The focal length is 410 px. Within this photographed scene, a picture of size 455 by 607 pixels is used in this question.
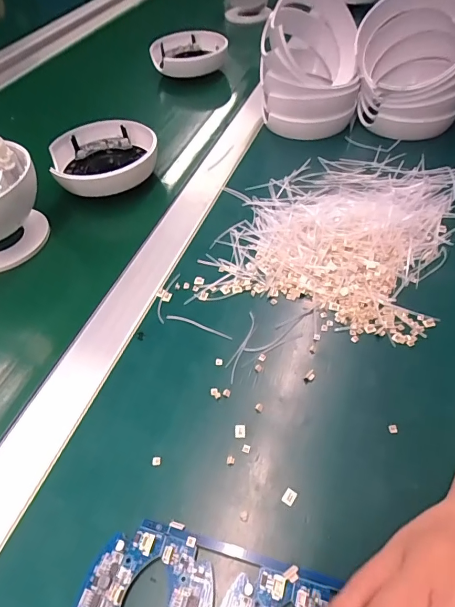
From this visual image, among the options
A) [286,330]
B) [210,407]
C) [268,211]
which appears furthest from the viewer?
[268,211]

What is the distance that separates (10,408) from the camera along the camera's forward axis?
0.298 m

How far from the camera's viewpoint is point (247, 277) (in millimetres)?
347

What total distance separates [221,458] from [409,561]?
11.6cm

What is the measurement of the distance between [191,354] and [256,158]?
323mm

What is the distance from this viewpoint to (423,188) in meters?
0.405

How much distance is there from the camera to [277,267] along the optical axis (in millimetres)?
348

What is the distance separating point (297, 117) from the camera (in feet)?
1.536

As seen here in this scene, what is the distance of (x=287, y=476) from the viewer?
0.245 metres

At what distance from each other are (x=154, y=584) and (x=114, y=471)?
0.214ft

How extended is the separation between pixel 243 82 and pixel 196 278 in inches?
34.13

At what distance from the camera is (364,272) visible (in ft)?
1.098

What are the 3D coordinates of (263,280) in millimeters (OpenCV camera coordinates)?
(30, -19, 343)

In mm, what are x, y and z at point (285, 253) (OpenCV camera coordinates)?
(51, -44, 357)

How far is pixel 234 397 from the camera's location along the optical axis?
0.279 m

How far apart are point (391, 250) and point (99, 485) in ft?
0.941

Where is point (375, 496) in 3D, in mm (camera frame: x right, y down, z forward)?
(85, 110, 236)

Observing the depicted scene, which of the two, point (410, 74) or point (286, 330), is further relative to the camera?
point (410, 74)

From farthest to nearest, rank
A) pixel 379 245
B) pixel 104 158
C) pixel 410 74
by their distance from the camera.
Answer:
pixel 410 74
pixel 104 158
pixel 379 245

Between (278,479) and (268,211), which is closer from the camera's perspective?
(278,479)

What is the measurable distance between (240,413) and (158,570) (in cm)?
9.7

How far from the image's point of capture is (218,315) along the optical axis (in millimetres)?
327

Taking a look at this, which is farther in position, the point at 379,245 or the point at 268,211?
the point at 268,211
